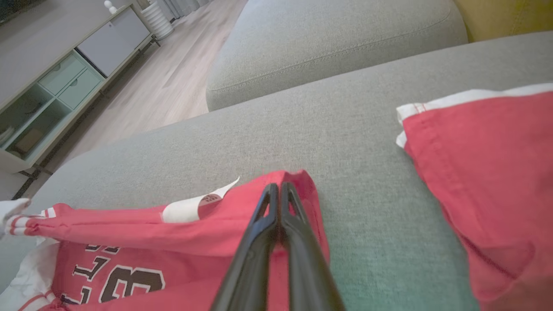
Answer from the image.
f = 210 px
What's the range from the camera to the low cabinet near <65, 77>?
around 162.5 centimeters
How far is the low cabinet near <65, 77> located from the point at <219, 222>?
around 236.3 centimeters
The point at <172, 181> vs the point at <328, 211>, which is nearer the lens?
the point at <328, 211>
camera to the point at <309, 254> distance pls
around 6.5 centimeters
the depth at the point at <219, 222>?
around 14.2 centimeters
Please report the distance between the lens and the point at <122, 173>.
around 33.0 centimeters
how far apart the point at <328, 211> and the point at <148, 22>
around 334.0 centimeters
